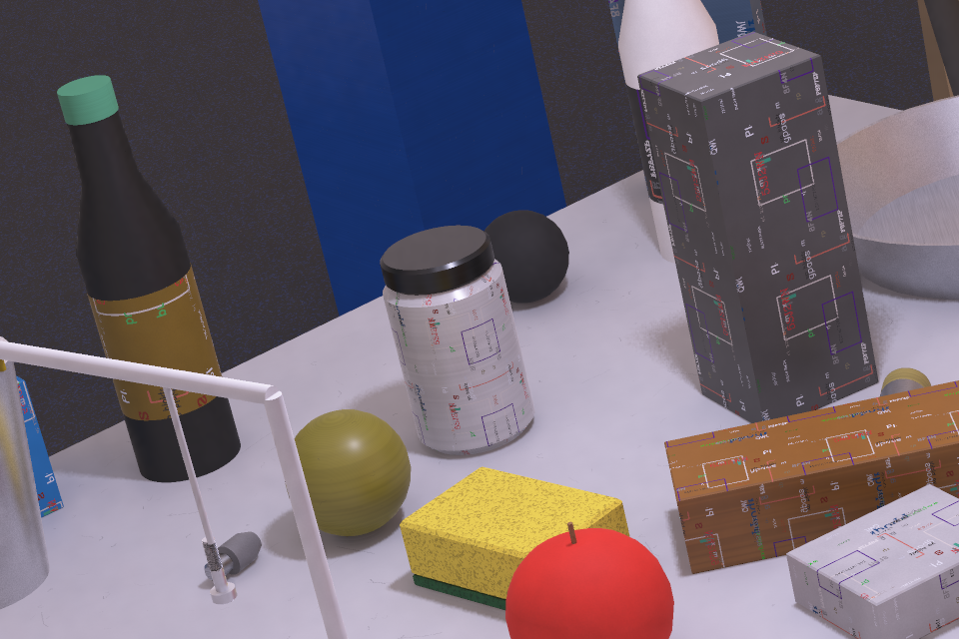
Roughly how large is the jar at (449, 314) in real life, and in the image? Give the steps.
True size ≈ 12.5 cm
Opposite edges: (429, 230), (484, 451)
Size in the image = √((484 - 429)² + (451 - 230)²) = 228 px
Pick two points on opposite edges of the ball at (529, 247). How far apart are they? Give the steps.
True size ≈ 5.5 cm
Opposite edges: (516, 210), (547, 296)
Size in the image = √((547 - 516)² + (296 - 210)²) = 91 px
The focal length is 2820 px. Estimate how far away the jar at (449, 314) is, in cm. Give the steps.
Distance from the camera = focal length · true size / size in the image = 2820 · 12.5 / 228 = 154.6 cm
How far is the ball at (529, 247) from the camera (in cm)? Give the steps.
Distance from the camera = focal length · true size / size in the image = 2820 · 5.5 / 91 = 170.4 cm
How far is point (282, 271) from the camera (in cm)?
424.4
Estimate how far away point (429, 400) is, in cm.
154.0
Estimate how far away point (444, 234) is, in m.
1.548
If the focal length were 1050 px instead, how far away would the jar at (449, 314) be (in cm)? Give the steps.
Distance from the camera = focal length · true size / size in the image = 1050 · 12.5 / 228 = 57.6 cm
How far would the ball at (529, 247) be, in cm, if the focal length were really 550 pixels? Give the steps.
Distance from the camera = focal length · true size / size in the image = 550 · 5.5 / 91 = 33.2 cm
